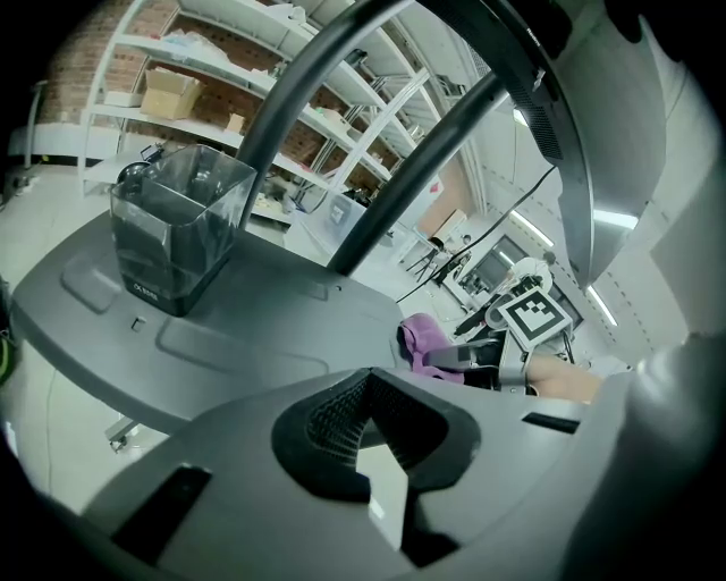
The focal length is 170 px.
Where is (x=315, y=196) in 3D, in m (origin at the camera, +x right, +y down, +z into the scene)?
(-0.606, -1.111, 1.951)

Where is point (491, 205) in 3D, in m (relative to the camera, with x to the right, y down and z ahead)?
(3.654, -2.306, 3.999)

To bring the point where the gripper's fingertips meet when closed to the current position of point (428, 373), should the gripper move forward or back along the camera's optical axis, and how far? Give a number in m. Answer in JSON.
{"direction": "forward", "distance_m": 0.101}

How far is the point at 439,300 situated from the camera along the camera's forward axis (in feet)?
11.52

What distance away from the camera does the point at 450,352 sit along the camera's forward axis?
201mm

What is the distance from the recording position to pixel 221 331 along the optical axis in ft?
0.37

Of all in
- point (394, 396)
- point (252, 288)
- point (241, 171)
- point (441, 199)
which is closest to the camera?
point (394, 396)

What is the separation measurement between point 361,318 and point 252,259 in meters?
0.17

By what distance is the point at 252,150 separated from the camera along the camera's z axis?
0.16m

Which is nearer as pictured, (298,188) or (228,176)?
(228,176)

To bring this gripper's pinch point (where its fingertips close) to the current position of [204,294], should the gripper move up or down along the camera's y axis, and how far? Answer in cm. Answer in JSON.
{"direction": "up", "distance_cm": 4.6}

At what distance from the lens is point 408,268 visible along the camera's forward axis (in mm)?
3627

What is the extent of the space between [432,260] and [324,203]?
9.113 ft

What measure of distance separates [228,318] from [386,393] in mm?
140

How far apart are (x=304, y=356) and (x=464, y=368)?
183 mm

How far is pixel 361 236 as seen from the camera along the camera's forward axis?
272 millimetres

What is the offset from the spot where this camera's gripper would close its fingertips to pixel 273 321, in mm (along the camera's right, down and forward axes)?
(-96, -18, 44)

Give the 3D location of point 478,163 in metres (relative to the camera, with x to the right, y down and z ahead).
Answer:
(2.071, -2.233, 2.392)

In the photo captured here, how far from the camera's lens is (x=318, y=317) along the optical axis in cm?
19.5

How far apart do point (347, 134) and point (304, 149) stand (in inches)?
19.30

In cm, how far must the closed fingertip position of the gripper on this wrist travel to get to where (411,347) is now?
16.2

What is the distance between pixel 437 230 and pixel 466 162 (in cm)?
185.0

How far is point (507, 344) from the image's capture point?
0.15 meters

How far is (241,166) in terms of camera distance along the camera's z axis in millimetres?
112

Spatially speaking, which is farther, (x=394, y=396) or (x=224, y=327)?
(x=224, y=327)

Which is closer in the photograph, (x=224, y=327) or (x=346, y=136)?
(x=224, y=327)

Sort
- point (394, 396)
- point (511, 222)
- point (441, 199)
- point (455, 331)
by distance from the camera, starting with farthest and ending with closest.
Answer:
1. point (511, 222)
2. point (441, 199)
3. point (455, 331)
4. point (394, 396)
